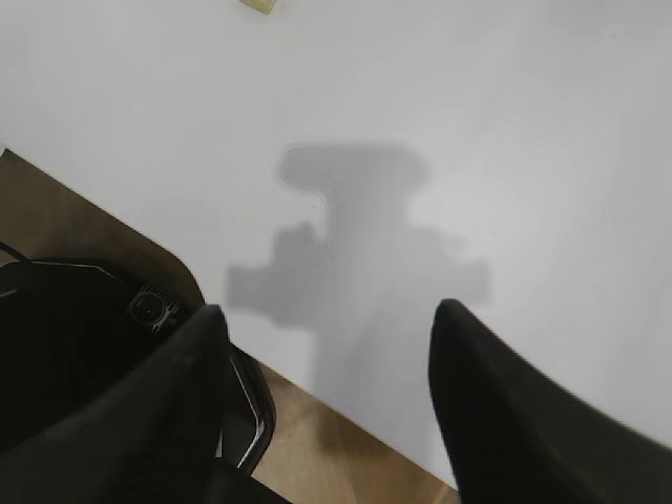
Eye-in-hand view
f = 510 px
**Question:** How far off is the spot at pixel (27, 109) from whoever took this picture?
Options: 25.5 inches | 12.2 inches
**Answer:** 12.2 inches

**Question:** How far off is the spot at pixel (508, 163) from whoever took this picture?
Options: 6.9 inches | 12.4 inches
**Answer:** 12.4 inches

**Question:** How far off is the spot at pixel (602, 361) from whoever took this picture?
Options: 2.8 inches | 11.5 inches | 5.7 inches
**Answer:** 11.5 inches

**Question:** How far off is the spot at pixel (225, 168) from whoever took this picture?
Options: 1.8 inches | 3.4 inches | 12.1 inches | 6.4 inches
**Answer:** 12.1 inches

